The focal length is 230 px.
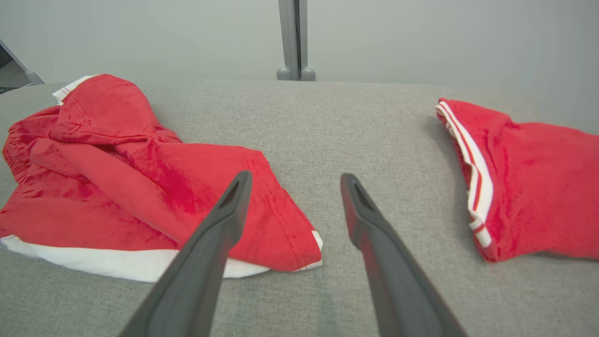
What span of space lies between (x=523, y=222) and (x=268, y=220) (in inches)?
7.64

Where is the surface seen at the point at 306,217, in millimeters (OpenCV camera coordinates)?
(7, 41, 185)

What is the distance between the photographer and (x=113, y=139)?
22.2 centimetres

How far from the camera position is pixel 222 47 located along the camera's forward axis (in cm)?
60.9

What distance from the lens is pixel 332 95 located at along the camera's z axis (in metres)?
0.326

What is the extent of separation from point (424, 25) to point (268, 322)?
62.0cm

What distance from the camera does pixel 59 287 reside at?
0.173m

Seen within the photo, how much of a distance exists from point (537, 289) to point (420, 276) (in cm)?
18.2

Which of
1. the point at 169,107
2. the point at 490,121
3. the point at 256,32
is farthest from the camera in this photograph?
the point at 256,32

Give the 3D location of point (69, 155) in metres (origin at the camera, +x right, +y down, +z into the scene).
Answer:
(-0.215, -0.011, 0.206)

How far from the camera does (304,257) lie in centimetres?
15.6

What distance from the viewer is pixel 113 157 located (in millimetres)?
209

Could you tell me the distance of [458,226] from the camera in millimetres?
188

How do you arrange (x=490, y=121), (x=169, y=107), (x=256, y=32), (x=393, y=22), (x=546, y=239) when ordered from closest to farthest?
(x=546, y=239) < (x=490, y=121) < (x=169, y=107) < (x=393, y=22) < (x=256, y=32)

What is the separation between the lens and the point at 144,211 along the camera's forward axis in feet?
0.550

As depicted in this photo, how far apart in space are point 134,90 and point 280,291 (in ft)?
0.949

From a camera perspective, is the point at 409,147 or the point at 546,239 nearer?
the point at 546,239

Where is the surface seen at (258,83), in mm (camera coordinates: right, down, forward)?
(-64, -136, 371)

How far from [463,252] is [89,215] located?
0.305 m

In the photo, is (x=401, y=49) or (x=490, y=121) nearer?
(x=490, y=121)

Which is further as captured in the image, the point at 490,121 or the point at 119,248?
the point at 490,121

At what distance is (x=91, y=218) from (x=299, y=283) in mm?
178

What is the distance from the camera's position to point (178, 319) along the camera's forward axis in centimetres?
5.2
